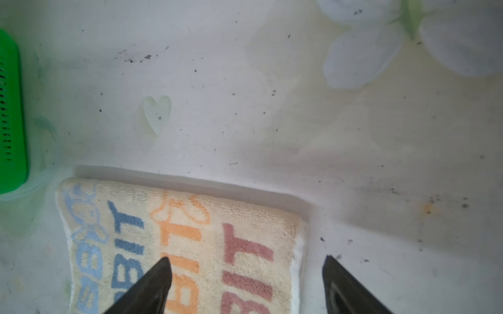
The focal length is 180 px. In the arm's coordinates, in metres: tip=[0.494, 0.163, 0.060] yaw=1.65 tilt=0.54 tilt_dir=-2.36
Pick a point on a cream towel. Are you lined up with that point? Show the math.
Cream towel: pixel (231, 244)
Going straight down, the gripper lands at: (263, 236)
Gap right in the image ≈ -0.027 m
Gap up in the image ≈ -0.012 m
Image right, in the arm's axes = (cos(yaw), sin(yaw)) = (cos(1.65), sin(1.65)) = (-0.079, 0.997)
Image up, in the arm's axes = (-sin(yaw), cos(yaw)) = (-0.997, -0.079)
Move = gap right · image right + gap up · image up = -0.027 · (-0.079, 0.997) + (-0.012) · (-0.997, -0.079) = (0.014, -0.026) m
Goal = tip + move = (0.494, 0.163) + (0.014, -0.026) = (0.508, 0.137) m
Length of the move = √(0.014² + (-0.026)²) = 0.030 m
Lined up (within 0.02 m)? 0.030 ≥ 0.02, so no
